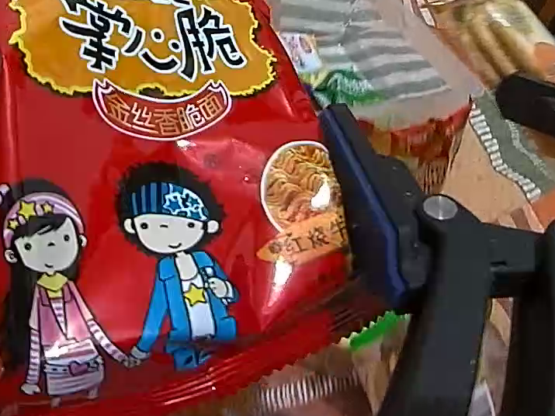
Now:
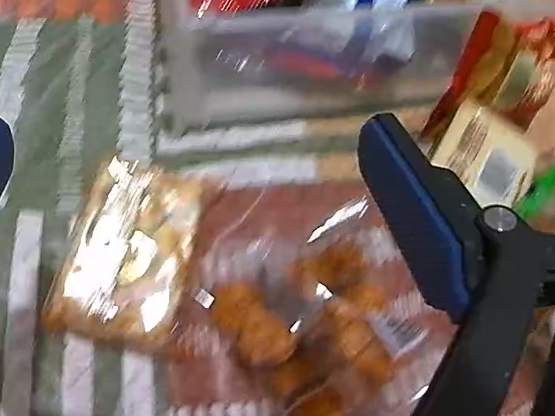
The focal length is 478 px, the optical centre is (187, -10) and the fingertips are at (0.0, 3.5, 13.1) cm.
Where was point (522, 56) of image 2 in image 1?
[403, 159]
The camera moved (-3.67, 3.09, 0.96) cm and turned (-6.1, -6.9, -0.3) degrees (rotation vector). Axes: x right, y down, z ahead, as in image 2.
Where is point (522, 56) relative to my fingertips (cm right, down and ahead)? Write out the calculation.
In image 1: (403, 159)
Lens distortion: too large to triangulate
Depth by eye ≈ 19.5 cm
Right of the camera ≈ 16.8 cm
Down from the camera ≈ 3.3 cm
Offset = (right, down, depth) - fingertips = (16.8, 3.3, 19.5) - (0.0, 3.5, 13.1) = (16.8, -0.2, 6.4) cm
Would the fingertips close on that exact spot? no
